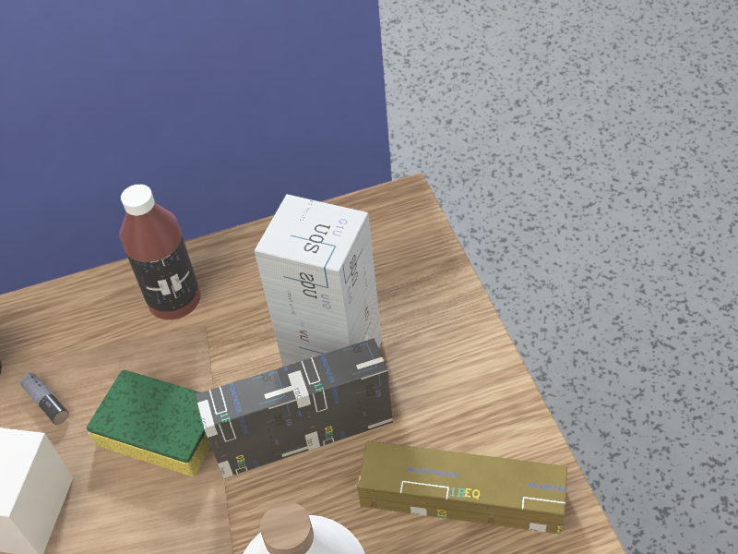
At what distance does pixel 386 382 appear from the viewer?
0.912 m

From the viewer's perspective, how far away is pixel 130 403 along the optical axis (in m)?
0.966

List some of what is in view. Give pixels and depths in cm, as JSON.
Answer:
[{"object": "sponge", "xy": [151, 423], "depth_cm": 95.0}]

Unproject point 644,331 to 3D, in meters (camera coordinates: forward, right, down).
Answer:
(1.949, 0.550, 0.108)

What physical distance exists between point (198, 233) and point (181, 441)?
506 millimetres

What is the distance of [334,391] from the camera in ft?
2.932

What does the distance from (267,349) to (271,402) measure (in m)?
0.163

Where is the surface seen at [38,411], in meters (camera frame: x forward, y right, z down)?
(1.009, -0.342, 0.139)

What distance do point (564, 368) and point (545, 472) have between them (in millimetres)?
1049

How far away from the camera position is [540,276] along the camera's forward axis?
80.91 inches

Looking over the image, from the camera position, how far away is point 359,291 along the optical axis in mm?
912

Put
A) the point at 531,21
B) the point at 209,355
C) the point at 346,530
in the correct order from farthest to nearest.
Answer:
the point at 531,21, the point at 209,355, the point at 346,530

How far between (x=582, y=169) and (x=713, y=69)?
0.490 metres

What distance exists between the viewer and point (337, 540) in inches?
24.36

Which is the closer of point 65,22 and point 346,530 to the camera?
point 346,530

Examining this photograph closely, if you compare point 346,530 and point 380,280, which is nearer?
point 346,530

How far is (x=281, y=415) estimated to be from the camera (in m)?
0.895

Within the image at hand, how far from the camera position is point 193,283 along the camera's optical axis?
1063 millimetres
